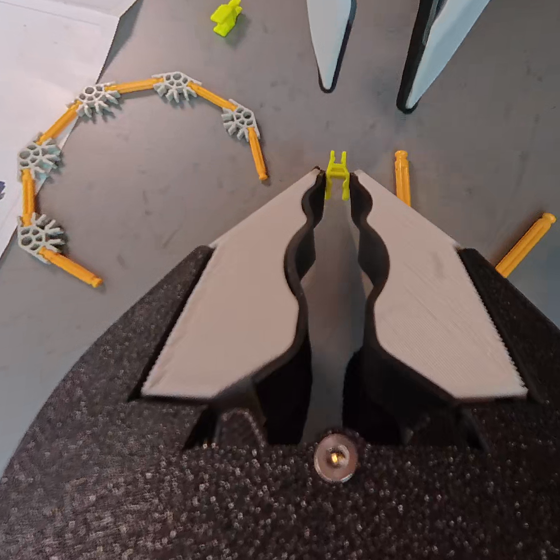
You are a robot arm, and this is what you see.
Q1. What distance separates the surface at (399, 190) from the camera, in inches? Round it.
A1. 6 in

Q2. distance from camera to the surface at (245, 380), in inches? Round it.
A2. 3 in

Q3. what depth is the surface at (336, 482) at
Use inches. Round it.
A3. 2 in

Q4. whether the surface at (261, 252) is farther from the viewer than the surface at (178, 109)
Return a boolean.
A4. false

